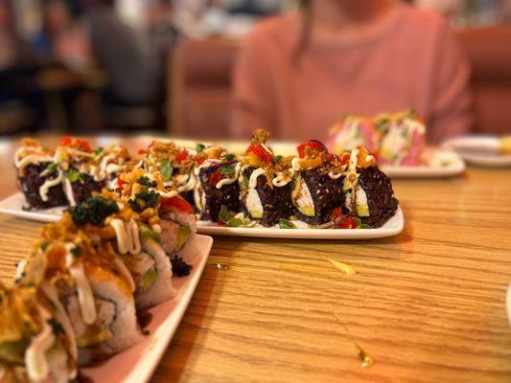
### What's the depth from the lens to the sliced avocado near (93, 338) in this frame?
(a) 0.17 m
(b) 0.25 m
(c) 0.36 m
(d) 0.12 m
(c) 0.36 m

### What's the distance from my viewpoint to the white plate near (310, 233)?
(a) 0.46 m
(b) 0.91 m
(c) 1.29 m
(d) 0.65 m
(a) 0.46 m

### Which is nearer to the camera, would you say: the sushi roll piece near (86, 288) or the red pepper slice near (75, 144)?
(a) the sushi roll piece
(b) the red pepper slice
(a) the sushi roll piece

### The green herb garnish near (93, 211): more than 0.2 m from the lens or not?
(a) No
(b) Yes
(b) Yes

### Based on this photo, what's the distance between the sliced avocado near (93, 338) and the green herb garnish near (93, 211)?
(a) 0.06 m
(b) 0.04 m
(a) 0.06 m

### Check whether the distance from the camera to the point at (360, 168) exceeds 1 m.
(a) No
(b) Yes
(a) No

